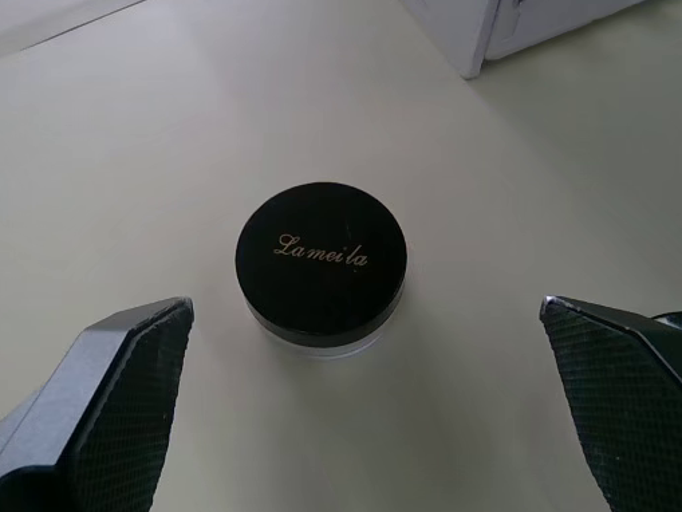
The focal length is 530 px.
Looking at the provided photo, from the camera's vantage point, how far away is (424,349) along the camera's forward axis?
166 mm

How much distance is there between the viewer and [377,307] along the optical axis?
0.487 feet

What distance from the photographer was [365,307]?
5.84 inches

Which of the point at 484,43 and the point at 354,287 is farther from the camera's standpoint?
the point at 484,43

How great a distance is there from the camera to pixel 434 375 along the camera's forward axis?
0.16 metres

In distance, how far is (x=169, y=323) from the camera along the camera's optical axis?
8.7 centimetres

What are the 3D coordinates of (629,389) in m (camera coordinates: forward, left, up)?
(0.078, -0.042, -0.019)

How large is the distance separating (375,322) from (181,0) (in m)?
0.20

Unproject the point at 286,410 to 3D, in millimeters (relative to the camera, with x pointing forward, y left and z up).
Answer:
(159, 17, -46)

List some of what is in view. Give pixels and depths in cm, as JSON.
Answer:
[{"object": "compacts", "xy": [322, 267], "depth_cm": 15.3}]

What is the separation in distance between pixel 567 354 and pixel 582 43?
0.601 ft

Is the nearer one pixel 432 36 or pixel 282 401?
pixel 282 401

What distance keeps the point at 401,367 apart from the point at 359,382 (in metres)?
0.01

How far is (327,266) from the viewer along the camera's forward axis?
6.02 inches

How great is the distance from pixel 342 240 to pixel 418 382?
0.05m

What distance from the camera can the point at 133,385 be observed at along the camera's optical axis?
71 millimetres

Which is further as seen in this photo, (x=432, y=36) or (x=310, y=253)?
(x=432, y=36)

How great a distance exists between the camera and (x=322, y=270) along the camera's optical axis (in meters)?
0.15
